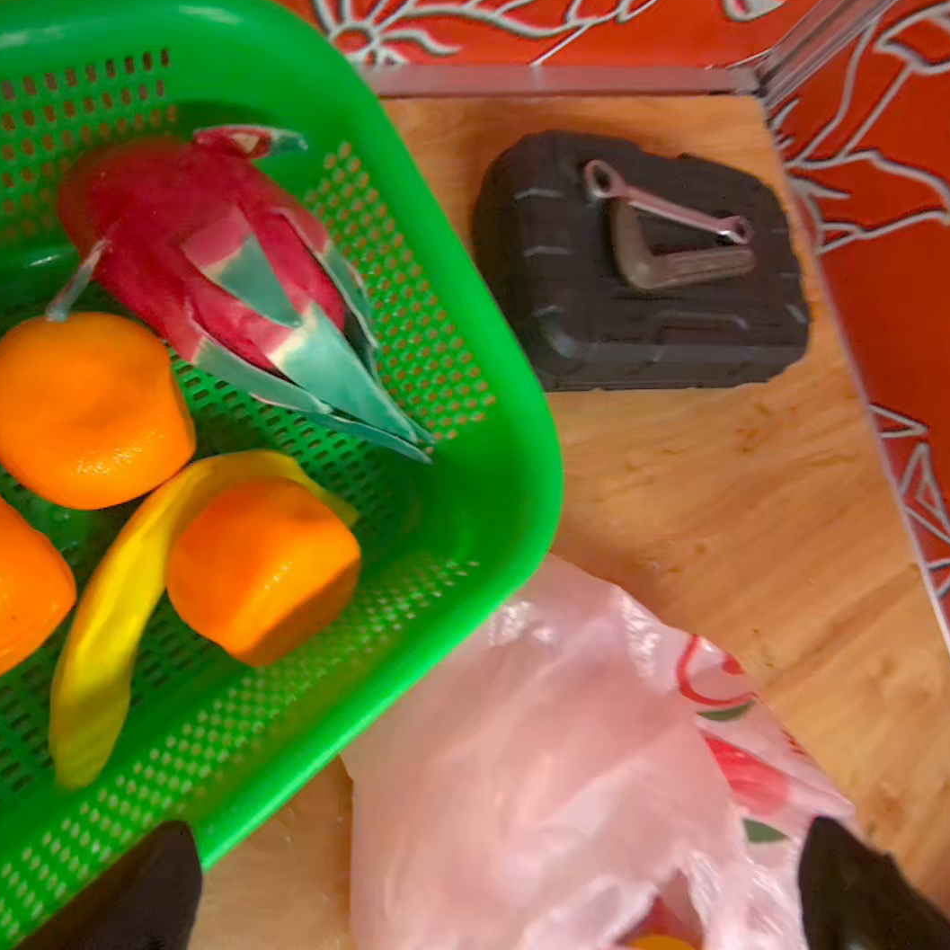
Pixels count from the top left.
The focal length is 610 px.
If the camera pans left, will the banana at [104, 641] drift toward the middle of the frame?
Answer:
Yes
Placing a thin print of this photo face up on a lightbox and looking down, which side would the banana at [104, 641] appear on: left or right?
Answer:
Left
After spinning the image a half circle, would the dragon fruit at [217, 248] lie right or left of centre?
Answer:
Right
